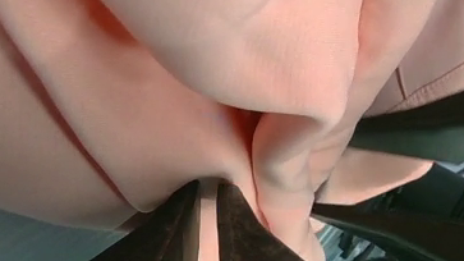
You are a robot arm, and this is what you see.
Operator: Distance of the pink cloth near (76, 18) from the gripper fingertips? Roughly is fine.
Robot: 7 cm
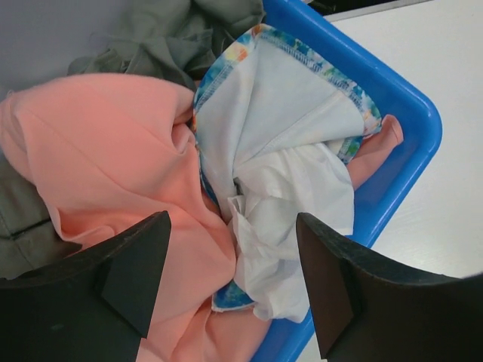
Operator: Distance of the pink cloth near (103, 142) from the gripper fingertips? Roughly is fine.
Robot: 12 cm
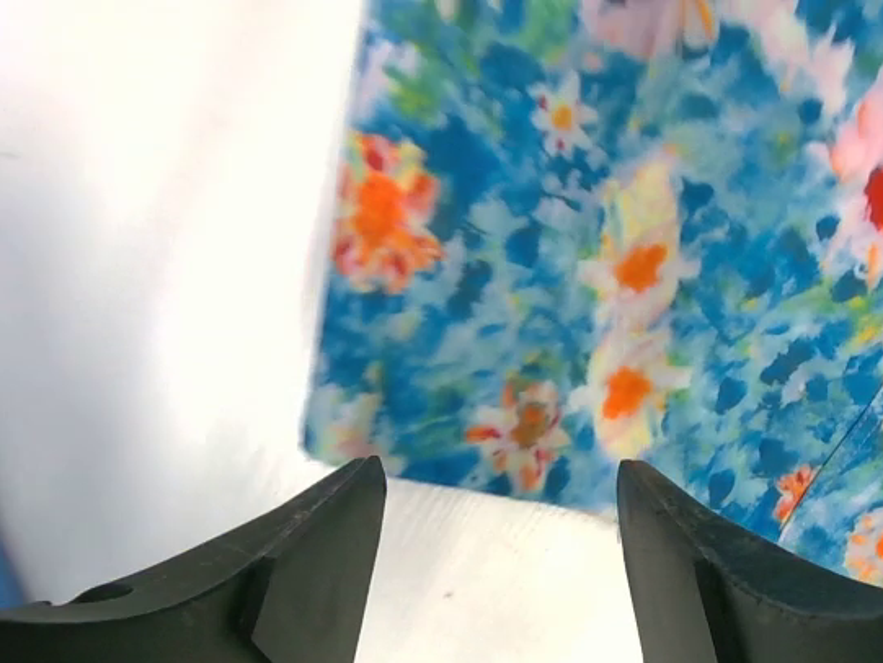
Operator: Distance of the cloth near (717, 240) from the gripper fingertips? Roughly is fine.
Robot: 10 cm
